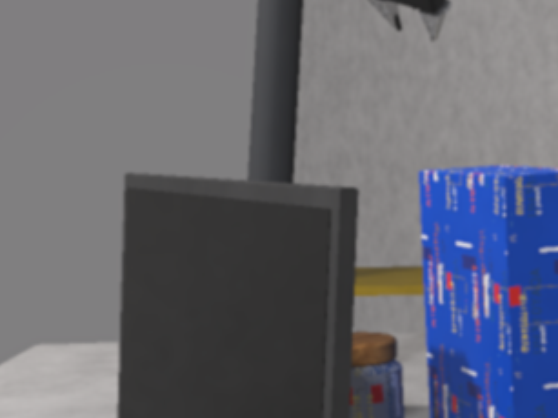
The box near (515, 337) is at a depth of 0.95 m.
Point (91, 357) is at a depth of 1.72 m.
Point (277, 173) is at a depth of 1.30 m.
Point (151, 355) is at a depth of 0.88 m.
Point (518, 208) is at a depth of 0.94 m.
Point (462, 324) is at a depth of 1.02 m.
Point (429, 262) has a depth from the camera of 1.08 m.
